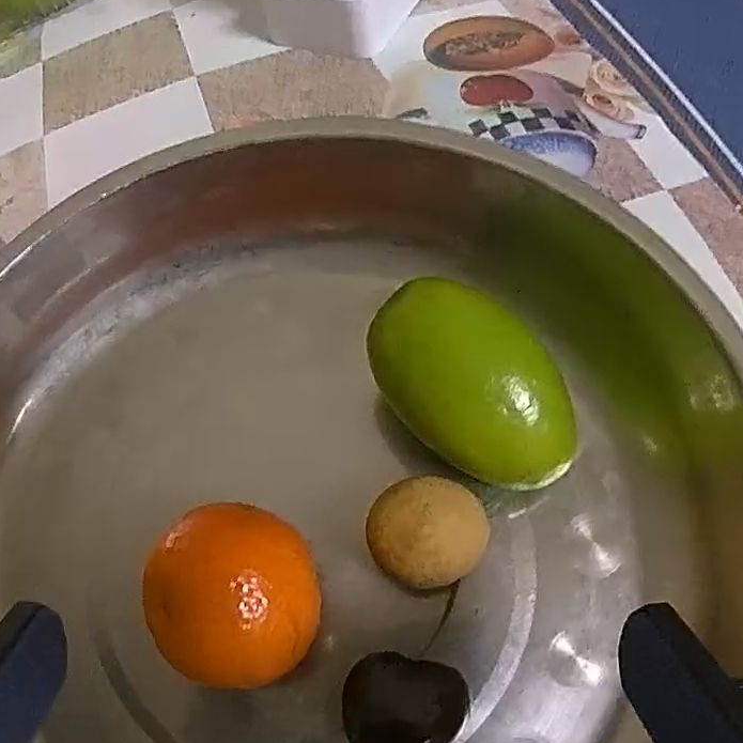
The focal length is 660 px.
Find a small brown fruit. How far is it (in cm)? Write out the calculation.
Pixel: (427, 527)
Edge pixels: (385, 573), (469, 489)
Apparent span = √((469 - 385)² + (573 - 489)²) = 119 px
True span ≈ 2.5 cm
Distance from the camera = focal length × true span / apparent span = 660 × 2.5 / 119 = 13.9 cm
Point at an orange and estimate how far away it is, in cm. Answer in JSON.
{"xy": [231, 594], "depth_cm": 12.1}
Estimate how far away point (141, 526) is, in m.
0.164
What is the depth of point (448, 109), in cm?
20.6
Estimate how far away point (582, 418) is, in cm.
15.9
